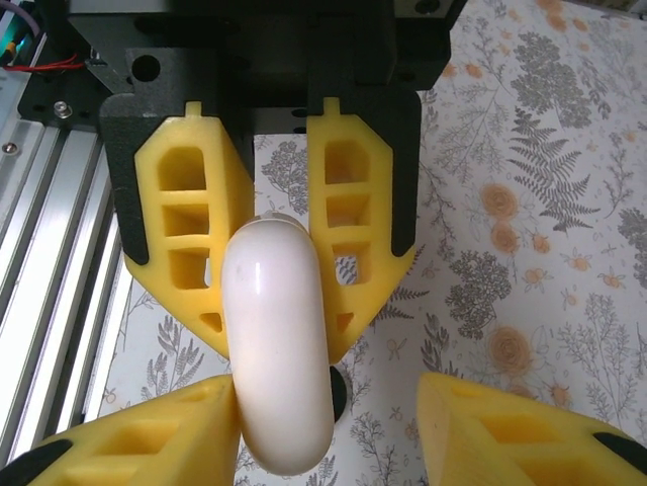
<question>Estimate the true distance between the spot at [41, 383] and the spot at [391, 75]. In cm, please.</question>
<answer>29.5 cm</answer>
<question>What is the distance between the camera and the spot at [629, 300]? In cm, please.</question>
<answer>37.7 cm</answer>
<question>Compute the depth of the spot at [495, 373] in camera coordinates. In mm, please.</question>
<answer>322 mm</answer>
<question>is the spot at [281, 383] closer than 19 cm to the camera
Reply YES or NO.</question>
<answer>YES</answer>
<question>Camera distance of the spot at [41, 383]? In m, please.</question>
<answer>0.258 m</answer>
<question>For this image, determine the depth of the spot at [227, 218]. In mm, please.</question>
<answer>92 mm</answer>
